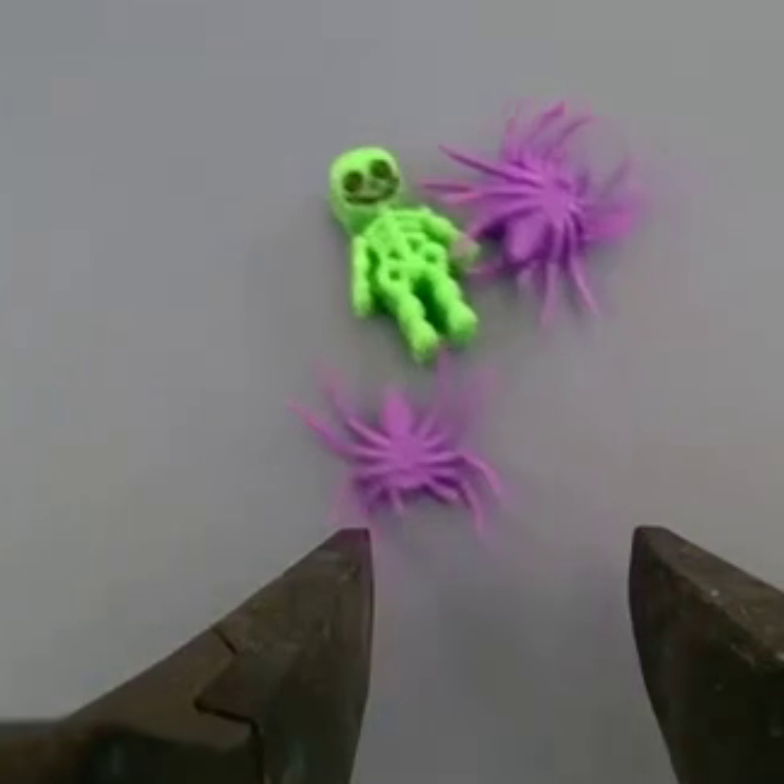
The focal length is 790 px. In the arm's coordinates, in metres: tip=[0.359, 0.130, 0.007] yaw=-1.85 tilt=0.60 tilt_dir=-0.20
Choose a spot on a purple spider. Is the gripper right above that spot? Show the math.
Purple spider: at (538, 206)
Spot straight below the gripper: (514, 574)
Offset right in the picture ≈ 0.004 m
Offset up in the picture ≈ 0.057 m
Picture right, in the arm's axes = (cos(yaw), sin(yaw)) = (cos(-1.85), sin(-1.85)) = (-0.276, -0.961)
Picture up, in the arm's axes = (-sin(yaw), cos(yaw)) = (0.961, -0.276)
Move = offset right × picture right + offset up × picture up = 0.004 × (-0.276, -0.961) + 0.057 × (0.961, -0.276) = (0.054, -0.020) m
Goal = tip + move = (0.359, 0.130) + (0.054, -0.020) = (0.413, 0.110) m
Length of the move = √(0.054² + (-0.020)²) = 0.058 m
Lined up (within 0.02 m)? 0.058 ≥ 0.02, so no
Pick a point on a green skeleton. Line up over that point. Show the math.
Green skeleton: at (398, 243)
Spot straight below the gripper: (514, 574)
Offset right in the picture ≈ -0.017 m
Offset up in the picture ≈ 0.050 m
Picture right, in the arm's axes = (cos(yaw), sin(yaw)) = (cos(-1.85), sin(-1.85)) = (-0.276, -0.961)
Picture up, in the arm's axes = (-sin(yaw), cos(yaw)) = (0.961, -0.276)
Move = offset right × picture right + offset up × picture up = -0.017 × (-0.276, -0.961) + 0.050 × (0.961, -0.276) = (0.053, 0.003) m
Goal = tip + move = (0.359, 0.130) + (0.053, 0.003) = (0.412, 0.133) m
Length of the move = √(0.053² + 0.003²) = 0.053 m
Lined up before moving (within 0.02 m)? 0.053 ≥ 0.02, so no
